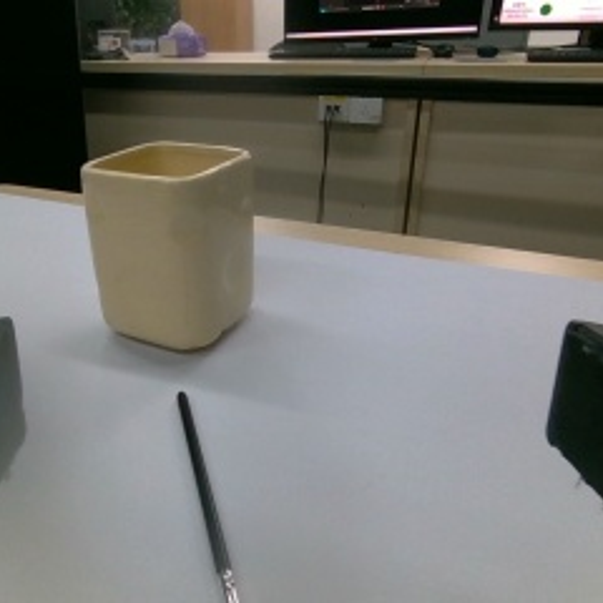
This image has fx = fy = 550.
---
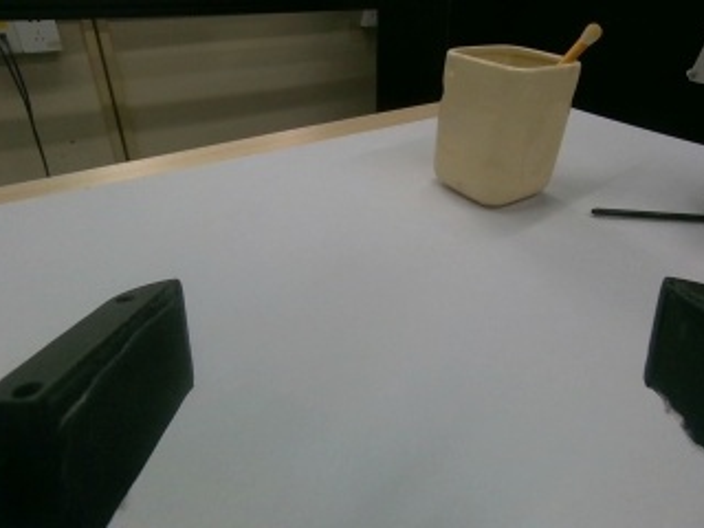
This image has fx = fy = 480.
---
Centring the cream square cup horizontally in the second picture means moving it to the left.
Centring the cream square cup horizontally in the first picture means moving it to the right.
